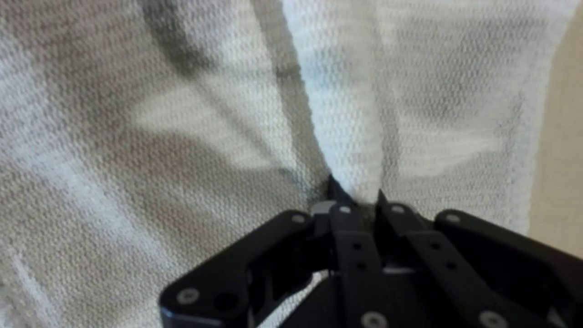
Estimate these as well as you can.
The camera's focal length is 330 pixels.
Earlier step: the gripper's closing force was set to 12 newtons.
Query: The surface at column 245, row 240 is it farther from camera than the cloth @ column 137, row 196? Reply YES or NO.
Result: NO
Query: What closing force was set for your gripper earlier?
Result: The closing force was set to 12 newtons.
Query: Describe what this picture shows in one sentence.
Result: A black gripper is pinching a fold of a whitish-grey knitted cloth that lies over a beige surface.
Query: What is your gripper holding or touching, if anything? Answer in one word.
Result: Cloth
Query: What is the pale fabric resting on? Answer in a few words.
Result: A flat beige surface
